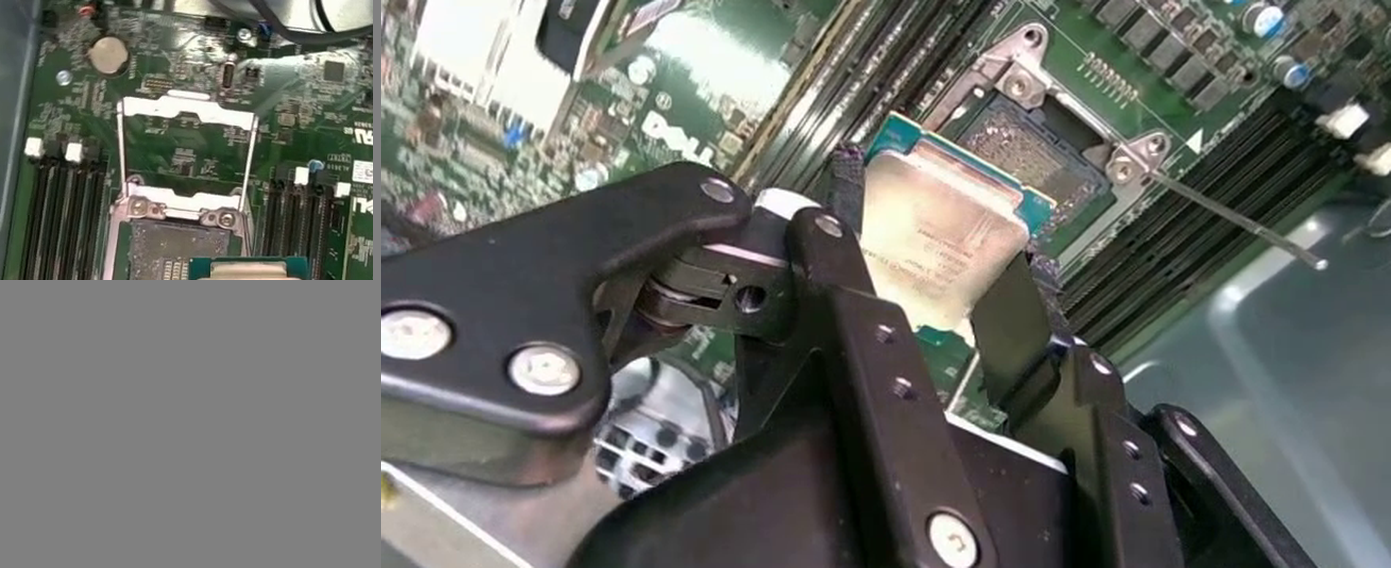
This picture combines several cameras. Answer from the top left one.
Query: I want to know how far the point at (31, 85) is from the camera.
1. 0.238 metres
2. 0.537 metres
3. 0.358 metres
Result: 1
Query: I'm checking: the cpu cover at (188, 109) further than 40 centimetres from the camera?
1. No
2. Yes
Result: 1
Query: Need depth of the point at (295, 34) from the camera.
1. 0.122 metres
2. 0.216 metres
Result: 2
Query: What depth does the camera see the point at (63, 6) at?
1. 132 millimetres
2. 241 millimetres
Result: 2
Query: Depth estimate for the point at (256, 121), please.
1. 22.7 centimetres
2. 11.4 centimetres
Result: 1
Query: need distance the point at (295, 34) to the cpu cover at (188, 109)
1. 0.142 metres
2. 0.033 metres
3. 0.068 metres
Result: 3
